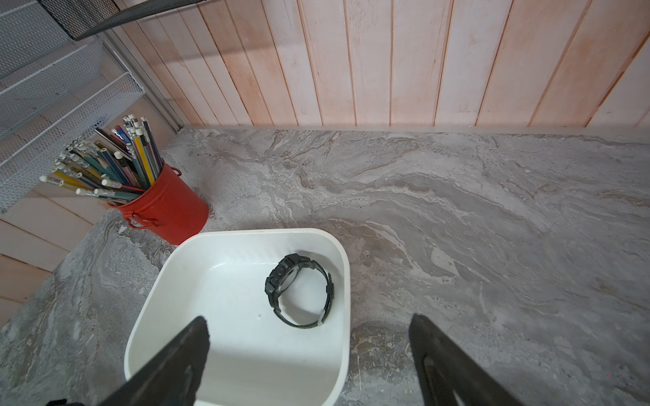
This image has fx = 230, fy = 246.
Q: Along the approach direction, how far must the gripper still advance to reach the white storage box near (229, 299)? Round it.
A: 17 centimetres
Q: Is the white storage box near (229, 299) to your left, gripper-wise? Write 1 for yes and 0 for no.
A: 1
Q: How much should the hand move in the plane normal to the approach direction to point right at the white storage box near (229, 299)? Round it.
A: left: 12 centimetres; down: 17 centimetres
